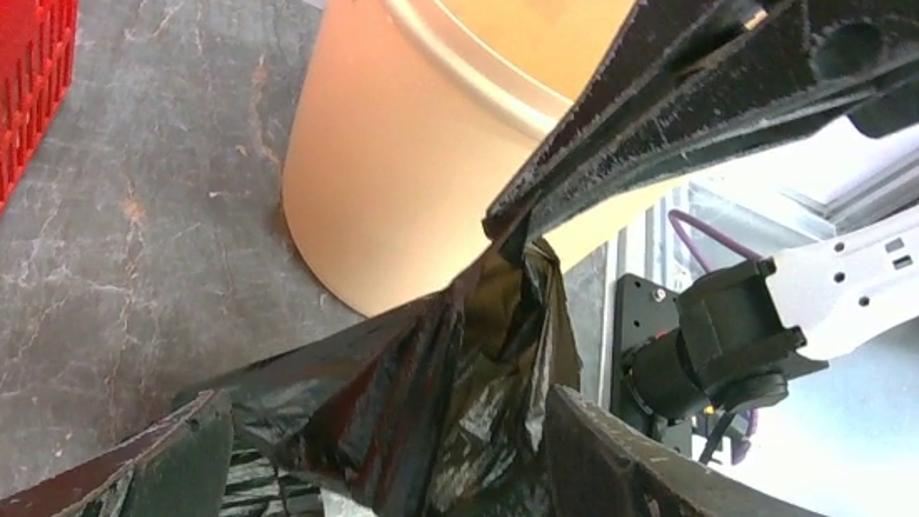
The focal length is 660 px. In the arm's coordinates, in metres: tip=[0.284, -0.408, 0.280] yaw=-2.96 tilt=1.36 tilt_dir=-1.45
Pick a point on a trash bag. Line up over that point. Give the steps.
Trash bag: at (409, 412)
Spot straight below the gripper: (335, 465)
Offset right in the image ≈ 0.014 m
Offset up in the image ≈ 0.009 m
Image right, in the arm's axes = (cos(yaw), sin(yaw)) = (cos(-2.96), sin(-2.96)) = (-0.984, -0.181)
Image up, in the arm's axes = (-sin(yaw), cos(yaw)) = (0.181, -0.984)
Move = offset right × image right + offset up × image up = 0.014 × (-0.984, -0.181) + 0.009 × (0.181, -0.984) = (-0.012, -0.011) m
New position = tip + move = (0.284, -0.408) + (-0.012, -0.011) = (0.272, -0.419) m
Distance to move = √((-0.012)² + (-0.011)²) = 0.016 m
Lined up before the move (within 0.02 m)? 0.016 < 0.02, so yes
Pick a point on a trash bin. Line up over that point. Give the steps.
Trash bin: at (464, 32)
Spot straight below the gripper: (335, 465)
Offset right in the image ≈ 0.036 m
Offset up in the image ≈ 0.160 m
Image right, in the arm's axes = (cos(yaw), sin(yaw)) = (cos(-2.96), sin(-2.96)) = (-0.984, -0.181)
Image up, in the arm's axes = (-sin(yaw), cos(yaw)) = (0.181, -0.984)
Move = offset right × image right + offset up × image up = 0.036 × (-0.984, -0.181) + 0.160 × (0.181, -0.984) = (-0.006, -0.164) m
New position = tip + move = (0.284, -0.408) + (-0.006, -0.164) = (0.278, -0.572) m
Distance to move = √((-0.006)² + (-0.164)²) = 0.164 m
Lined up before the move (within 0.02 m)? 0.164 ≥ 0.02, so no
